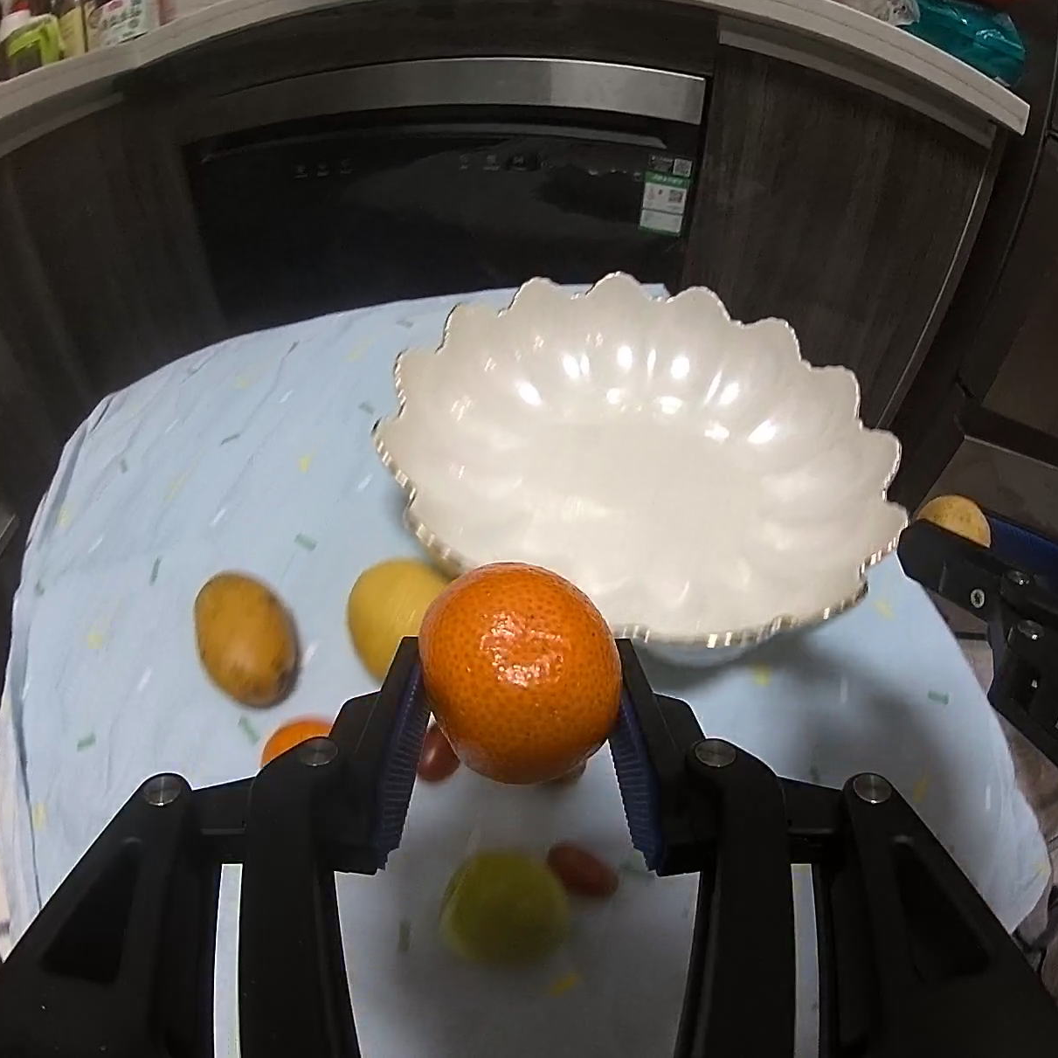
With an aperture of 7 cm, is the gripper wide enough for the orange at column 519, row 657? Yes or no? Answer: yes
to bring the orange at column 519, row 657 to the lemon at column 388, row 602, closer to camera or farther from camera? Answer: farther
